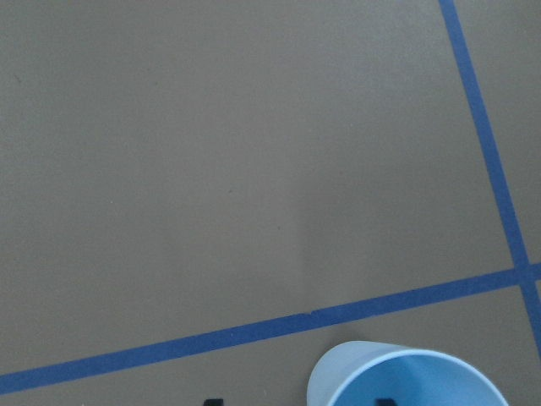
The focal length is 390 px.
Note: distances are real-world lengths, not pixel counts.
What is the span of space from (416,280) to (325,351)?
68mm

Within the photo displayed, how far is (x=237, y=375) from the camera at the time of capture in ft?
0.722

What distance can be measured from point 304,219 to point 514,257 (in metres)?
0.130

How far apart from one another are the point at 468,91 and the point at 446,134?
0.034 m

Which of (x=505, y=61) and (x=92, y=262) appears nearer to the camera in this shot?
(x=92, y=262)

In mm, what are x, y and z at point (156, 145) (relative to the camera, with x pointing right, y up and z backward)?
(-69, 36, -238)

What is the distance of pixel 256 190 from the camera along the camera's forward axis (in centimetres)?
23.7

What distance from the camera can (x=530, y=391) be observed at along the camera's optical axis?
0.227 metres

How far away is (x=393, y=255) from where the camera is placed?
23.5 centimetres

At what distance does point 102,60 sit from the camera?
24.5 centimetres

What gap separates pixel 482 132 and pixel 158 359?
0.788 ft

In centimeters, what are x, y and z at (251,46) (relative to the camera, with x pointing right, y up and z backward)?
(-1.2, 10.1, -25.2)

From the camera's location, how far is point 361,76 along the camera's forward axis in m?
0.252

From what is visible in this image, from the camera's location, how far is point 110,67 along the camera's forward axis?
24.5 centimetres

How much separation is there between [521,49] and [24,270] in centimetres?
34.1

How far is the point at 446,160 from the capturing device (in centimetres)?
24.6

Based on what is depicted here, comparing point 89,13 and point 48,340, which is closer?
point 48,340

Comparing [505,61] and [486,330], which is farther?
[505,61]

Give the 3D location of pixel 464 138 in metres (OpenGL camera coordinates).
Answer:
(0.123, 0.042, -0.249)

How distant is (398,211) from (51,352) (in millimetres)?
216

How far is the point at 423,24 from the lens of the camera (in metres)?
0.261
